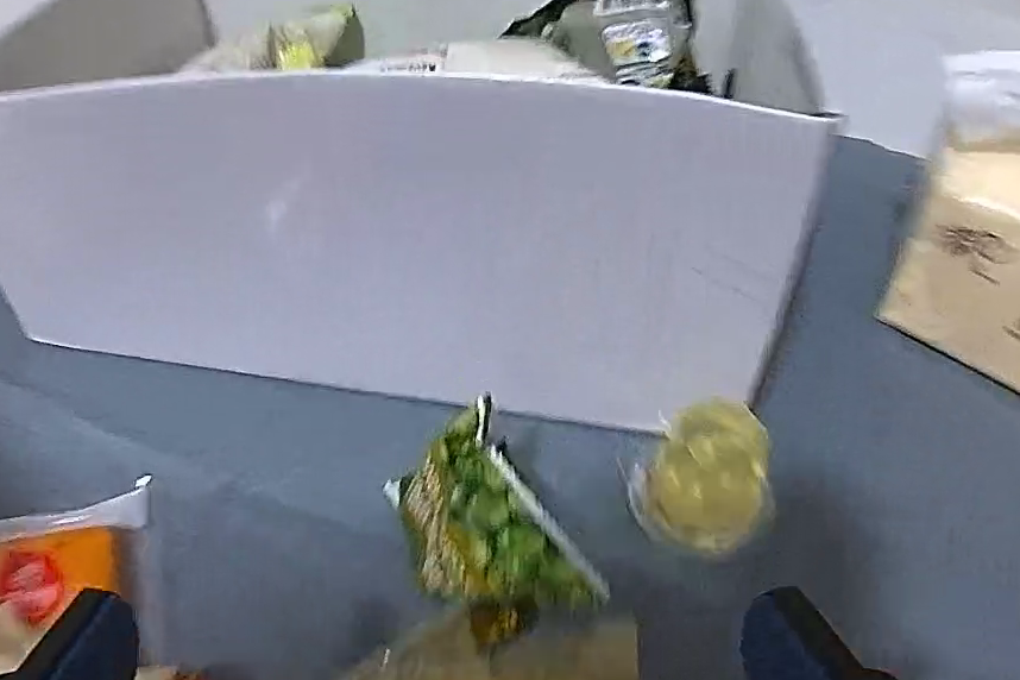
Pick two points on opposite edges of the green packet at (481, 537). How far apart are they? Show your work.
Actual size ≈ 3.6 cm
Edge pixels: (416, 578), (540, 501)
Size in the image = √((540 − 416)² + (578 − 501)²) = 146 px
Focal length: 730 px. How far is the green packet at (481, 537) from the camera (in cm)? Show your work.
Depth = focal length × actual size ÷ size in the image = 730 × 3.6 ÷ 146 = 18.0 cm
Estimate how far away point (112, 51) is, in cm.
29.4
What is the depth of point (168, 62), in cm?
33.8
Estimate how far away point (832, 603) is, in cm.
18.6
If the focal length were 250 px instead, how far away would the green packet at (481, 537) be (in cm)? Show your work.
Depth = focal length × actual size ÷ size in the image = 250 × 3.6 ÷ 146 = 6.2 cm
